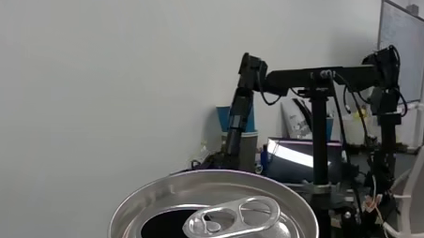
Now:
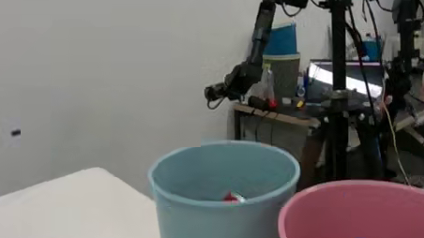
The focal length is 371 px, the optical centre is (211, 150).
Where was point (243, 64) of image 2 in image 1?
[218, 155]
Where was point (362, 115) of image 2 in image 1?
[348, 213]
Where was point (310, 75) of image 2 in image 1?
[269, 152]
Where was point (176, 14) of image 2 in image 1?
[133, 87]
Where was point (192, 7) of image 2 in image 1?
[150, 81]
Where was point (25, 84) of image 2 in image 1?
out of view
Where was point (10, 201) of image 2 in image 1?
out of view
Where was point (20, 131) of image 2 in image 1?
out of view
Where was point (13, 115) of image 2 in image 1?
out of view
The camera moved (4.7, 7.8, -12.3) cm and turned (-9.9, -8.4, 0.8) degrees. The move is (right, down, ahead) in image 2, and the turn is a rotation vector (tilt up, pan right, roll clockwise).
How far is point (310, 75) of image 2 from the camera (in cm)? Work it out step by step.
Same point in image 1: (269, 152)
Lens distortion: small
Without the rotation = (269, 152) rotated by (9.9, 8.4, -0.8) degrees = (327, 85)
Shift in x = 327 − 310 = 17 px
Pixels from centre = 327 − 211 = 116 px
Depth = (focal length × move right − pixels from centre × move ahead) / shift = (371 × 4.7 − 116 × (-12.3)) / 17 = (1743.7 − (-1426.8)) / 17 = 3170.5 / 17 = 186.5 cm
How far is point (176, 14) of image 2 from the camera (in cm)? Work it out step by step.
Same point in image 1: (133, 87)
Lens distortion: small
Without the rotation = (133, 87) rotated by (9.9, 8.4, -0.8) degrees = (185, 21)
Shift in x = 185 − 176 = 9 px, too small to triangulate
Depth ≈ 166.3 cm
